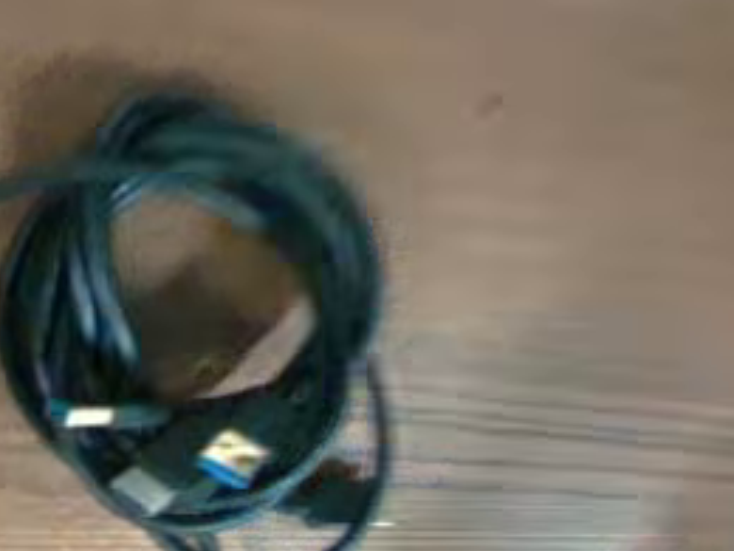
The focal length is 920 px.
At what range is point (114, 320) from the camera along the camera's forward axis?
0.847 feet

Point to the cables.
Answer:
(190,371)

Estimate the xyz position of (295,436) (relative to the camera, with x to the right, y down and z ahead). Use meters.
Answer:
(-0.022, 0.048, 0.274)

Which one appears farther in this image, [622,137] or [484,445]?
[622,137]

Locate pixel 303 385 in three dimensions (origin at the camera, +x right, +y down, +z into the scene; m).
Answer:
(-0.020, 0.034, 0.280)

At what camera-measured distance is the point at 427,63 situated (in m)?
0.319

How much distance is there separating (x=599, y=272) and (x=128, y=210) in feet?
0.569

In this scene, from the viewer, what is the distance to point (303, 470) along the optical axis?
27.3cm

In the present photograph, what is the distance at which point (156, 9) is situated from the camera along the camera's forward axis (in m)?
0.280

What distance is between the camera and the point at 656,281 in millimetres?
358

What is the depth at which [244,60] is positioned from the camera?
0.957 feet

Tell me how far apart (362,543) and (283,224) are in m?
0.110

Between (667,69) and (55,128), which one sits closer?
(55,128)

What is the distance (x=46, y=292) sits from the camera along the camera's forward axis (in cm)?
25.3

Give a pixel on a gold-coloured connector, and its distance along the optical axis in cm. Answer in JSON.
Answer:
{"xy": [227, 453], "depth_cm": 26.1}

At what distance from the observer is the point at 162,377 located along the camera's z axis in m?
0.279

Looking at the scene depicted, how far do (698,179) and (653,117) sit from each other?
0.100ft

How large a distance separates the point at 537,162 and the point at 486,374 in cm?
7.7

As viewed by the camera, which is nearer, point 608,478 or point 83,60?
point 83,60
